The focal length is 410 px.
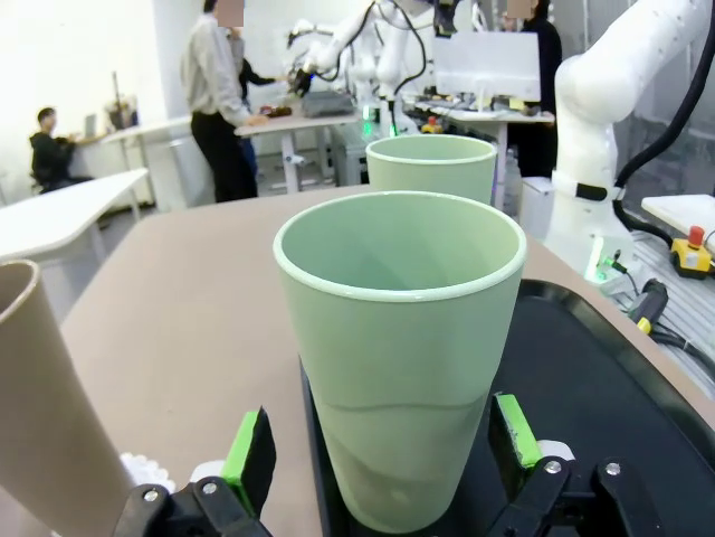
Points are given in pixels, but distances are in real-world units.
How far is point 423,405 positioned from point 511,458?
0.033 meters

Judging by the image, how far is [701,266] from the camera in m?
0.614

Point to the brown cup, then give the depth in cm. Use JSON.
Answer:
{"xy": [46, 415], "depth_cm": 12.8}

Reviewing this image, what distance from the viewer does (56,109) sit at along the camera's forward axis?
2791 mm

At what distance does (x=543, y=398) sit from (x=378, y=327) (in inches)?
8.62

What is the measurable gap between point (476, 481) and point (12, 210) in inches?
58.70

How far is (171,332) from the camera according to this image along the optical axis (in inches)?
14.42

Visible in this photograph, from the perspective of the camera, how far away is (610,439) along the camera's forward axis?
0.222 m

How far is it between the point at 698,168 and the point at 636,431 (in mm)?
3164

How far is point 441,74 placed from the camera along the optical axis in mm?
1994

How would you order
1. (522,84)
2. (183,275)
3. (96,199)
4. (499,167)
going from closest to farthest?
(183,275) < (96,199) < (522,84) < (499,167)

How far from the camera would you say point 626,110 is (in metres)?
0.463

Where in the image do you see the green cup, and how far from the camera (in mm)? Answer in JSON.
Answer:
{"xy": [401, 336], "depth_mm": 106}

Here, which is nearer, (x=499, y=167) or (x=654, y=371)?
(x=654, y=371)

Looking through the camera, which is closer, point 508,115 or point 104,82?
point 508,115

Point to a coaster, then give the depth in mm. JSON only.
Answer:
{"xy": [145, 470], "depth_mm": 227}

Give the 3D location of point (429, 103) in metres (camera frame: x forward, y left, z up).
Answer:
(2.308, -0.443, 1.043)

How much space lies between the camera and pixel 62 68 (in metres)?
2.891

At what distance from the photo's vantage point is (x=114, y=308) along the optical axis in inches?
16.29

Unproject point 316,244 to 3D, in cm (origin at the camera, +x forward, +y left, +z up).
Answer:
(16.1, 1.6, 1.2)
